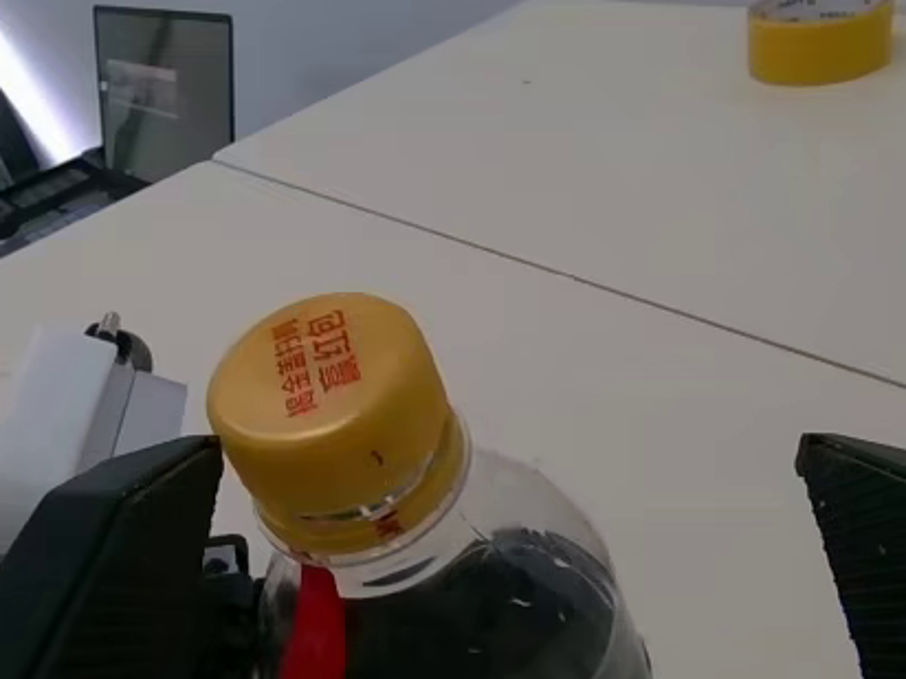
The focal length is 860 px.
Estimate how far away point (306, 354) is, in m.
0.109
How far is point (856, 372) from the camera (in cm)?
31.5
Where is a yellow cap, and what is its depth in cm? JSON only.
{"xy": [333, 418], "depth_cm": 10.0}
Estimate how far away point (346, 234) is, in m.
0.515
